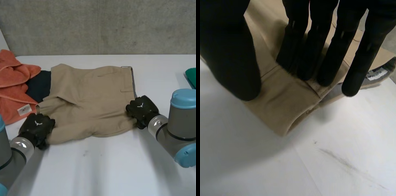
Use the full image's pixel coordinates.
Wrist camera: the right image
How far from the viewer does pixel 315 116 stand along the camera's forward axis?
153 mm

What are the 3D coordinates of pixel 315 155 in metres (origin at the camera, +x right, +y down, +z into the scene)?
(0.014, 0.044, 0.124)

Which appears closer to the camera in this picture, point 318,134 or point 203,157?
point 203,157

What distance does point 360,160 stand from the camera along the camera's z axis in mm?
153

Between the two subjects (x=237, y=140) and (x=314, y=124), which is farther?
(x=314, y=124)

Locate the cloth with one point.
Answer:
(279,104)

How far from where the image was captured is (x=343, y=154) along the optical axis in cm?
14.3

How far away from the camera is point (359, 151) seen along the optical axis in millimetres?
161

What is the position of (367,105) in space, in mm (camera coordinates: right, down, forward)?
(107, 11, 248)

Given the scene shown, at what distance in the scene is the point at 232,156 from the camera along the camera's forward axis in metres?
0.091

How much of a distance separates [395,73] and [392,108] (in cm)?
27.8

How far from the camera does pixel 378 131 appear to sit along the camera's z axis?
215 millimetres

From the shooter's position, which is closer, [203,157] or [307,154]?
[203,157]

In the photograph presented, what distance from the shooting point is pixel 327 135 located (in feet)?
0.478

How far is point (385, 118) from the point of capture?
0.261 meters

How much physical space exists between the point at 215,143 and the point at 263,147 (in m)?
0.028
